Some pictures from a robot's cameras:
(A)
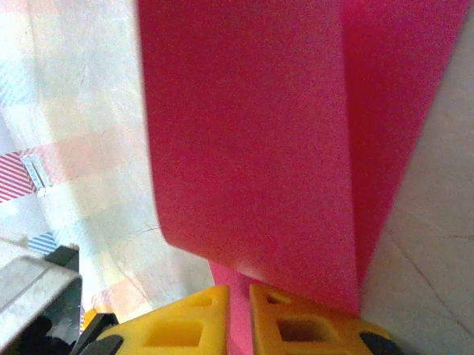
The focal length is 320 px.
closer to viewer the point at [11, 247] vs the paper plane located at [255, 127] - The paper plane located at [255, 127].
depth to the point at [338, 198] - 5.9cm.
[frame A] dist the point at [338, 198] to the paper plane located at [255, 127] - 2.3cm.
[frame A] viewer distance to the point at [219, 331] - 6.6cm.
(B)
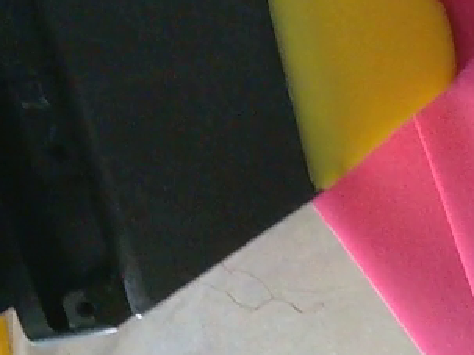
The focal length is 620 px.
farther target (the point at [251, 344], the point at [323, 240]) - The point at [251, 344].
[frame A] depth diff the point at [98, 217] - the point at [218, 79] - 15.7cm.
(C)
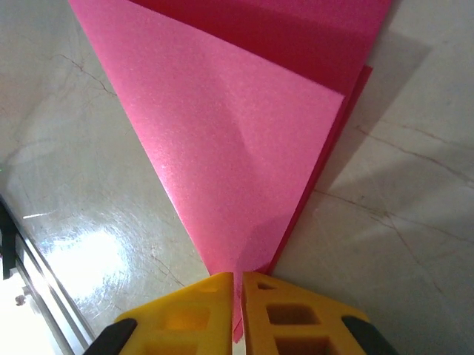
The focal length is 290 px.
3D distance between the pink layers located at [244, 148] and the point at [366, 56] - 3.8cm.
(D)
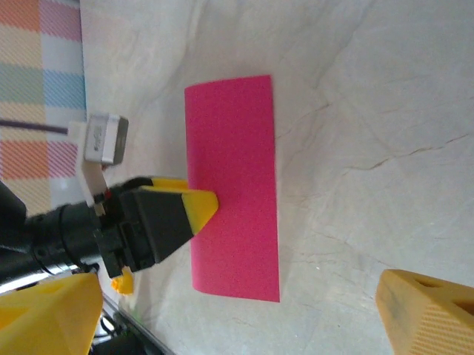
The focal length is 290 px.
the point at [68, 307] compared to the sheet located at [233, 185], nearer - The point at [68, 307].
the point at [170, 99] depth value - 36.9cm.
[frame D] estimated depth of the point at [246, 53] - 25.9cm.
